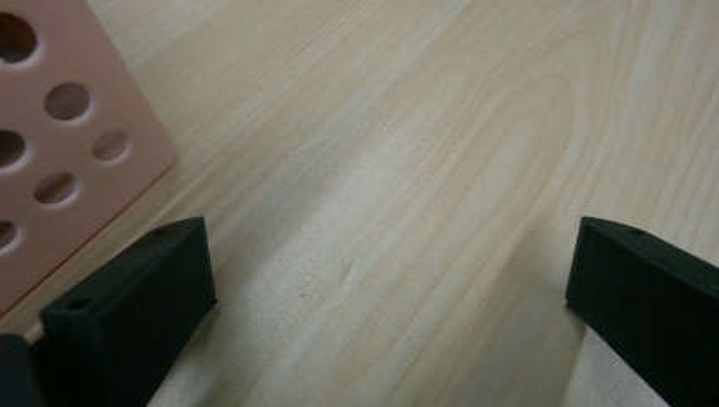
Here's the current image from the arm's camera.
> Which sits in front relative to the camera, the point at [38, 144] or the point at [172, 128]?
The point at [38, 144].
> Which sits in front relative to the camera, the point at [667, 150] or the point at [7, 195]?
The point at [7, 195].
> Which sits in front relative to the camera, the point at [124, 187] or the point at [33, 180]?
The point at [33, 180].
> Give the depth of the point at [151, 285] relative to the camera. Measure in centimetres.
Approximately 6.3 centimeters.
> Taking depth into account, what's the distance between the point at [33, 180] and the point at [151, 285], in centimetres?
Approximately 4.1 centimeters.
